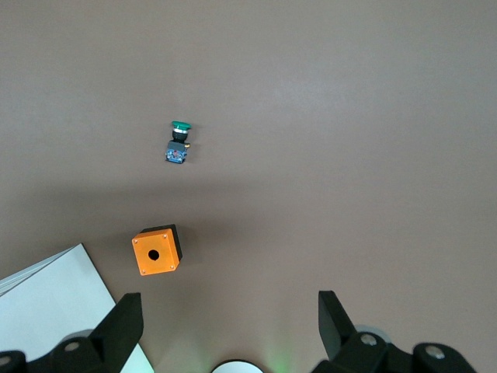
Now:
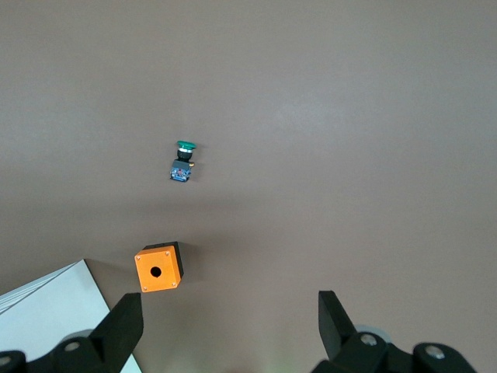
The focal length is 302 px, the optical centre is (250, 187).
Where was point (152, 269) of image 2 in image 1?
[150, 252]
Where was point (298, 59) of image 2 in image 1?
[296, 32]
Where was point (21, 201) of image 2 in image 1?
[15, 185]
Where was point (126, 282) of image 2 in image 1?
[125, 265]
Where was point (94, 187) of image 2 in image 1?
[88, 170]
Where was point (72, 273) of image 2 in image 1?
[70, 257]
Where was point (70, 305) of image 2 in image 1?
[68, 288]
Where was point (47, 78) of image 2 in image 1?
[34, 57]
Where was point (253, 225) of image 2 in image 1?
[251, 207]
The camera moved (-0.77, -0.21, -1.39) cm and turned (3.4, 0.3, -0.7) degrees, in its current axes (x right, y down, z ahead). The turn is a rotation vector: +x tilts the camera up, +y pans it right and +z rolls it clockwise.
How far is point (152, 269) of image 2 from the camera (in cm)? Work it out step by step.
In image 1: (150, 252)
Lens distortion: small
Corrected for the turn = (150, 252) rotated by (-3.4, -0.3, 0.7) degrees = (146, 270)
Parallax in x = 146 - 152 = -6 px, too small to triangulate
Depth by eye ≈ 59.6 cm
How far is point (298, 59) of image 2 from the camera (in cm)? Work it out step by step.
In image 1: (296, 32)
Lens distortion: small
Corrected for the turn = (296, 32) rotated by (-3.4, -0.3, 0.7) degrees = (295, 55)
Parallax in y = 55 - 59 = -4 px, too small to triangulate
Depth by eye ≈ 59.4 cm
